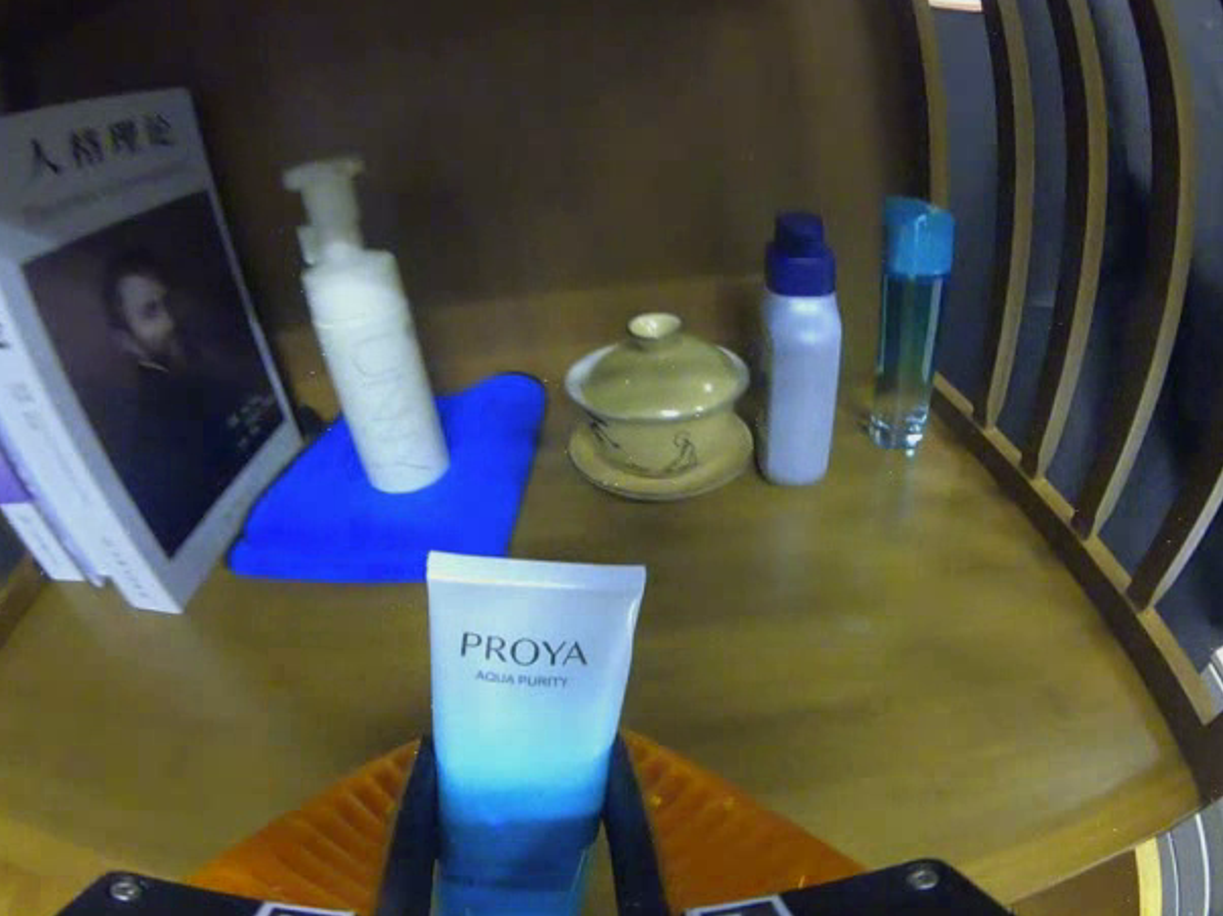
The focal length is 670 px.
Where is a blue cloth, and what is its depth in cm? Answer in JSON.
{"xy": [338, 531], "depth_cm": 30.0}
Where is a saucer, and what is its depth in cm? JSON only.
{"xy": [653, 490], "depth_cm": 30.3}
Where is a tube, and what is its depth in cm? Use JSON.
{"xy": [537, 622], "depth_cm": 10.5}
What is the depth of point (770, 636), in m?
0.232
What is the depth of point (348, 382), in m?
0.301
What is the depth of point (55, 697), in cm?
24.7
